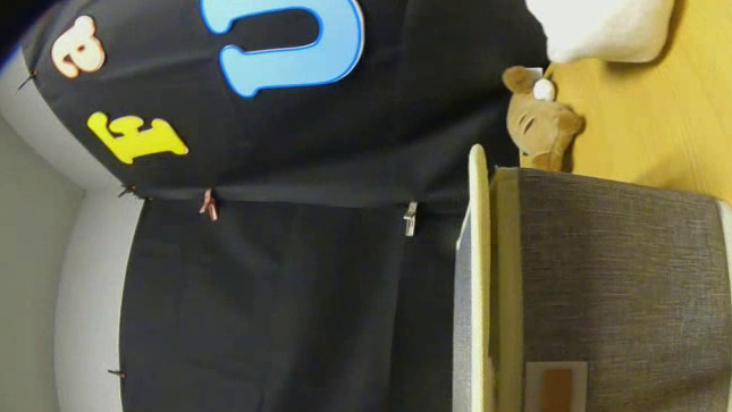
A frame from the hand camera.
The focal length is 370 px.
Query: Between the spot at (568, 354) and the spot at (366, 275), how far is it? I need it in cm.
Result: 94.6 centimetres.
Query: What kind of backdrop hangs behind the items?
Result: A black cloth
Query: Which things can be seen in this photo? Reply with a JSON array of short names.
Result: ["foam letters", "black cloth", "clips", "plush toy", "white object", "fabric box", "wooden surface"]
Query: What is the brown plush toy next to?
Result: The brown plush toy is on the wooden surface, next to the grey fabric box.
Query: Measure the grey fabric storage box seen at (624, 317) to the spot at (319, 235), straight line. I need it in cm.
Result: 106.5 centimetres.
